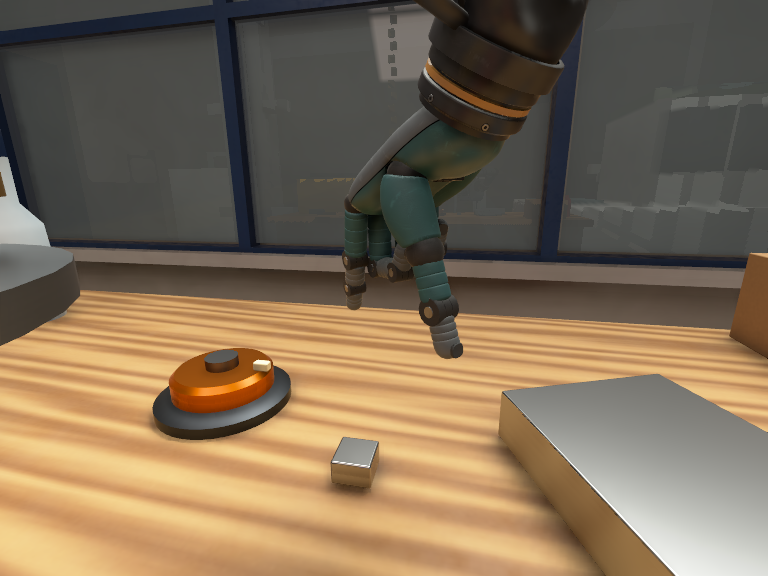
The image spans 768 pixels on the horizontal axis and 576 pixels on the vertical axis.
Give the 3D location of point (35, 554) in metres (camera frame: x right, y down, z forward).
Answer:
(-0.241, 0.184, 0.260)

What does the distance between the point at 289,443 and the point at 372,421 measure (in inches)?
3.46

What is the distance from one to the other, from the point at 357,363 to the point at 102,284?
8.769ft

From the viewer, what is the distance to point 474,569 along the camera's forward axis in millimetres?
247

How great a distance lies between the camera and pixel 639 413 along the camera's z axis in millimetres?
329

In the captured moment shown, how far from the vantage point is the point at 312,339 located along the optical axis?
624 mm

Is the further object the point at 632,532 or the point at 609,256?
the point at 609,256

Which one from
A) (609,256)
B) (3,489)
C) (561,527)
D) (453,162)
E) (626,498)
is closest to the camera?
(453,162)

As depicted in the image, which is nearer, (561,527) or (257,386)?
(561,527)

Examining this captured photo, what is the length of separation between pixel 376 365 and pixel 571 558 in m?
0.318

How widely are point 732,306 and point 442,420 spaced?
6.643 ft

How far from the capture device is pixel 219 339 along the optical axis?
2.058 feet

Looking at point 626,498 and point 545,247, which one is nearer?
point 626,498

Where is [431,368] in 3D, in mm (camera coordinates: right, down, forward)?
(66, 111, 521)

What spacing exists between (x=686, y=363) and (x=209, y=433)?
2.036ft

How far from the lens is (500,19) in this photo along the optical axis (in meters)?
0.151

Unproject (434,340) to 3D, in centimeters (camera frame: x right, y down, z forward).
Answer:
(2.9, 3.0, 21.8)

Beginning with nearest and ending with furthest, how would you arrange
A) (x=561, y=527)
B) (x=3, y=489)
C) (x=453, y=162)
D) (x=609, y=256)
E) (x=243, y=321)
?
1. (x=453, y=162)
2. (x=561, y=527)
3. (x=3, y=489)
4. (x=243, y=321)
5. (x=609, y=256)

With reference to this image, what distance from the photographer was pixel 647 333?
63.8 cm

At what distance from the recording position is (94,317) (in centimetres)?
74.0

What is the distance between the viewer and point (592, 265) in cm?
166.7

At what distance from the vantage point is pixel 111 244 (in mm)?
2255

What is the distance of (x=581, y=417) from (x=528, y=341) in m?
0.292
